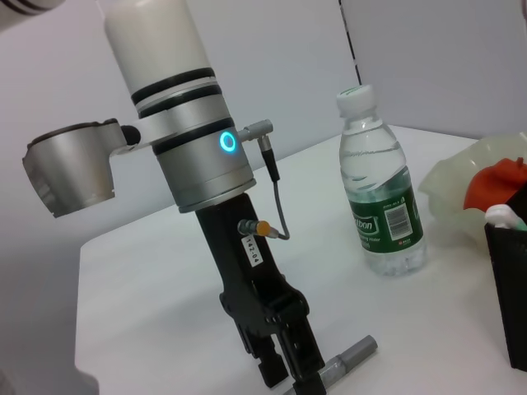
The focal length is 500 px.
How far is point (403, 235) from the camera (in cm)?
45.7
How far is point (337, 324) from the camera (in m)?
0.44
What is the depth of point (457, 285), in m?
0.44
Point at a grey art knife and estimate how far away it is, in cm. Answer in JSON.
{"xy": [356, 351], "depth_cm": 38.2}
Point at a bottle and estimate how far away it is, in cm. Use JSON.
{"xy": [380, 206], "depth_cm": 44.7}
